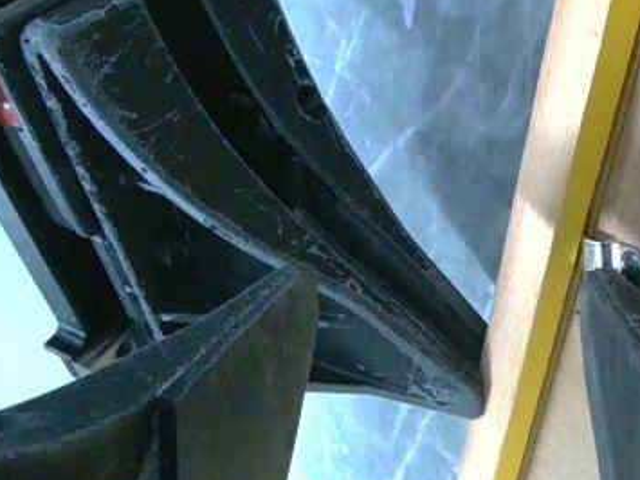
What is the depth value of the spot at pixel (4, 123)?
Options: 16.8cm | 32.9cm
16.8cm
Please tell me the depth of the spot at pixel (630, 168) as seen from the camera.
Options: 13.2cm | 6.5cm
13.2cm
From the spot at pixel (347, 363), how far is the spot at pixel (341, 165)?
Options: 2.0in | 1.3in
2.0in
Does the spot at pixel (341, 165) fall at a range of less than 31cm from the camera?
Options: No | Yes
Yes
